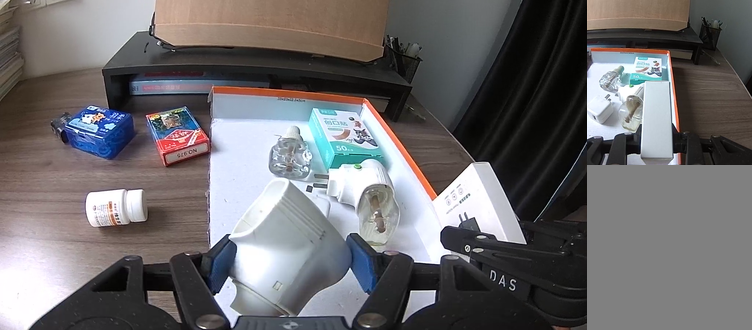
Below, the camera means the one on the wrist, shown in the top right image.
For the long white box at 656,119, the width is 2.2 centimeters.
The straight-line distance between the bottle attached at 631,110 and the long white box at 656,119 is 13.0 centimeters.
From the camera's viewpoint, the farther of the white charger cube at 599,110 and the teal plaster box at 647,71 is the teal plaster box.
